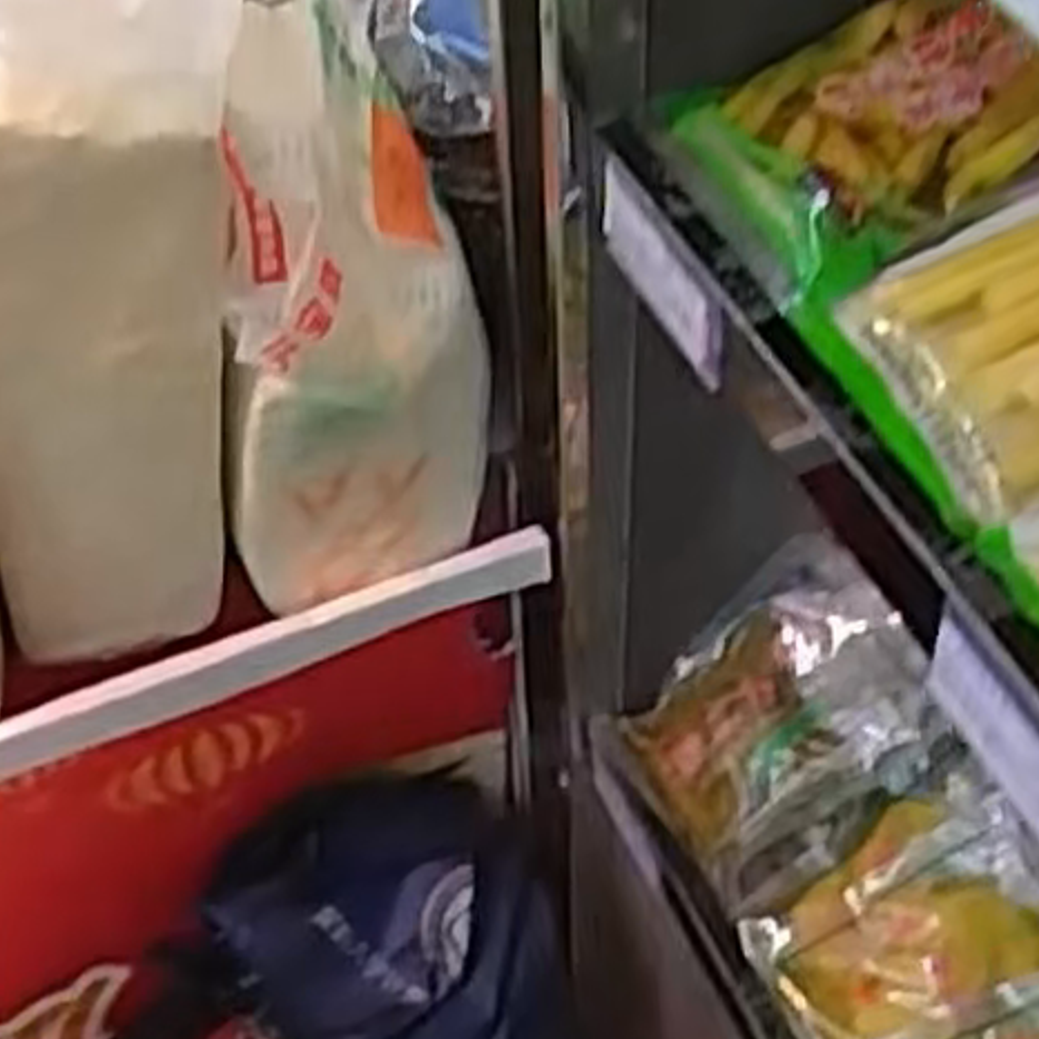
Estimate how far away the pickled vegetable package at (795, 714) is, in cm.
99.7
